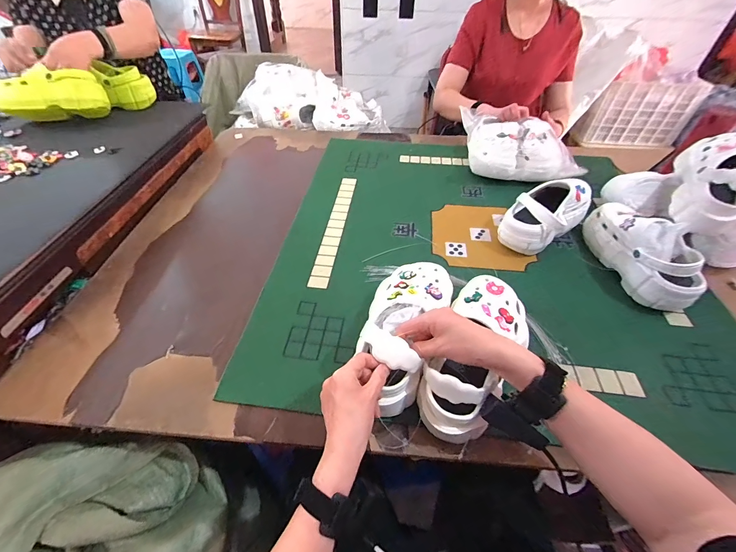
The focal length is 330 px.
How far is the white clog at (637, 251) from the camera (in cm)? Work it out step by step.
Edges: (604, 203), (692, 305)
Physical size ≈ 26.7 cm
Size in pixels = √((692 − 604)² + (305 − 203)²) = 135 px
Depth = focal length × physical size ÷ size in pixels = 330 × 26.7 ÷ 135 = 65.3 cm
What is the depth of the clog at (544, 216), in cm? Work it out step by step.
Edges: (501, 244), (586, 182)
Physical size ≈ 22.9 cm
Size in pixels = √((586 − 501)² + (244 − 182)²) = 105 px
Depth = focal length × physical size ÷ size in pixels = 330 × 22.9 ÷ 105 = 72.0 cm
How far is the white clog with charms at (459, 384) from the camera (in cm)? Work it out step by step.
Edges: (509, 285), (433, 435)
Physical size ≈ 24.1 cm
Size in pixels = √((509 − 433)² + (435 − 285)²) = 168 px
Depth = focal length × physical size ÷ size in pixels = 330 × 24.1 ÷ 168 = 47.3 cm
